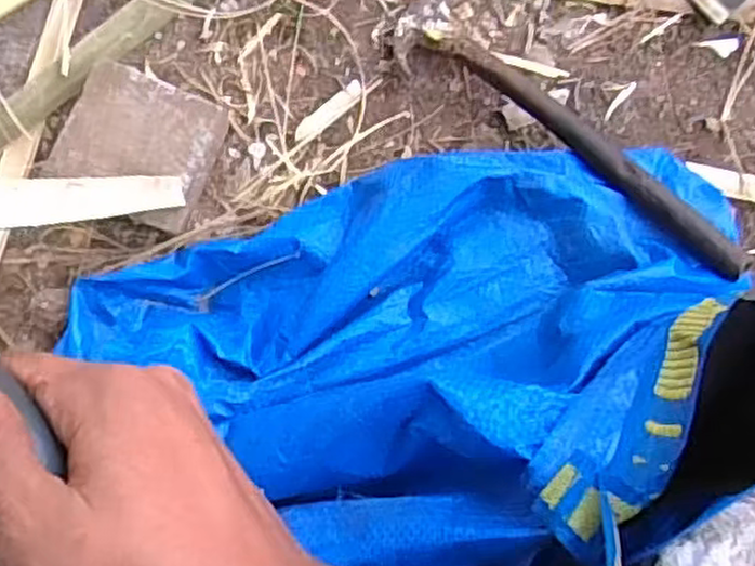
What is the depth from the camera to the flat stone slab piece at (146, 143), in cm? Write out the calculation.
Opposite edges: (70, 111), (208, 179)
Real size across the view ≈ 11.4 cm
Size in the image = √((208 − 70)² + (179 − 111)²) = 154 px
Focal length ≈ 840 px
Distance from the camera = focal length × real size ÷ size in the image = 840 × 11.4 ÷ 154 = 62.2 cm
